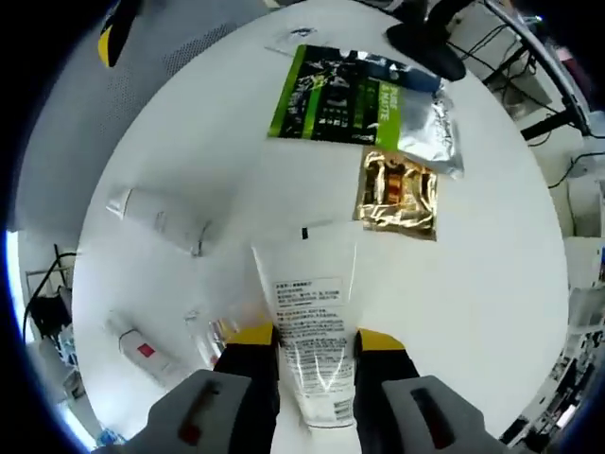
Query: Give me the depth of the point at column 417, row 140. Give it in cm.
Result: The camera is 12.5 centimetres from the point at column 417, row 140.
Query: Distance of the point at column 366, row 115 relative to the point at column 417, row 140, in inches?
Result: Estimated: 1.7 inches.
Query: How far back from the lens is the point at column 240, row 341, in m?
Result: Its depth is about 0.083 metres.
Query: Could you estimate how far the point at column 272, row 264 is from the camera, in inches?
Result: That's 4.8 inches.
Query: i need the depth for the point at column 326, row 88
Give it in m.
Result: Approximately 0.124 metres.
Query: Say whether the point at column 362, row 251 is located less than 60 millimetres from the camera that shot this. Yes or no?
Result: no
